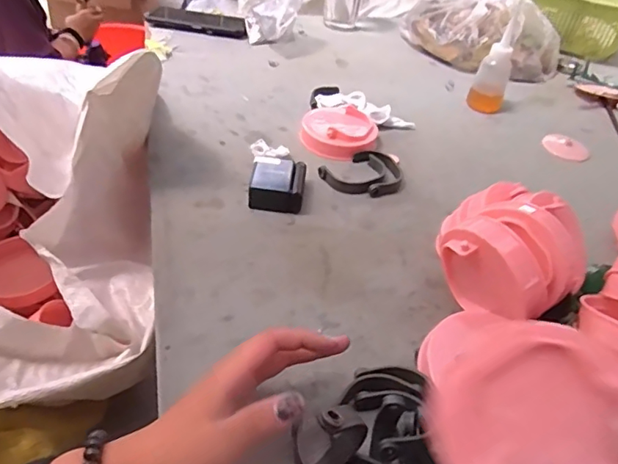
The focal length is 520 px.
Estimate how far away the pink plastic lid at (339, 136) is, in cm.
64.1
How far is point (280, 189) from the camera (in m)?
0.53
